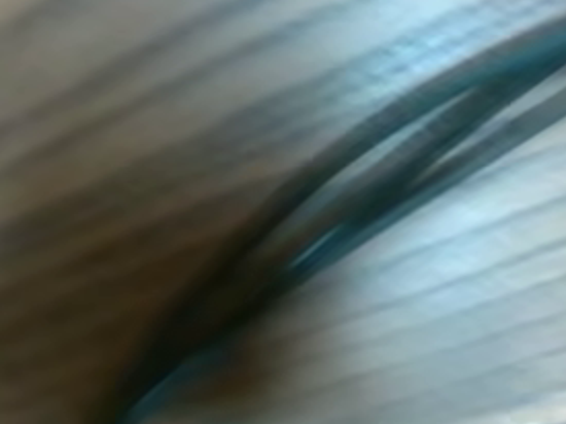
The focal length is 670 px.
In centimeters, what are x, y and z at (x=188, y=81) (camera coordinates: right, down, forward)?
(-1.6, -2.2, 11.7)

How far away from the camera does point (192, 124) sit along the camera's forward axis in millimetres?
117

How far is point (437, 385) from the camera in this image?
0.12 m

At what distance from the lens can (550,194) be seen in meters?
0.12

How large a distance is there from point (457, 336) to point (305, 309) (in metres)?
0.03

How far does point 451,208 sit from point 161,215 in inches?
2.00

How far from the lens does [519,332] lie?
121 mm

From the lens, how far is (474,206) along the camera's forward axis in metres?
0.12

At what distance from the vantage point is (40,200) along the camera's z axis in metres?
0.12

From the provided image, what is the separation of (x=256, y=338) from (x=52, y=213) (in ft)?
0.14

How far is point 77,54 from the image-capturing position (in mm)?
116

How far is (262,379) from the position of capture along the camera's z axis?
120 millimetres

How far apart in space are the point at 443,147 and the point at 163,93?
0.05 meters

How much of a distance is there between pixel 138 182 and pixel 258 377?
4.1 centimetres

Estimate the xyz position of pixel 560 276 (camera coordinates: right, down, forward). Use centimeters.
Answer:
(4.9, 1.2, 12.1)

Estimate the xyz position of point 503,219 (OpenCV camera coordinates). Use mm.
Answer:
(38, 1, 120)

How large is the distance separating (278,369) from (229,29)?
0.06 m

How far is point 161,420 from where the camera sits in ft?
0.39
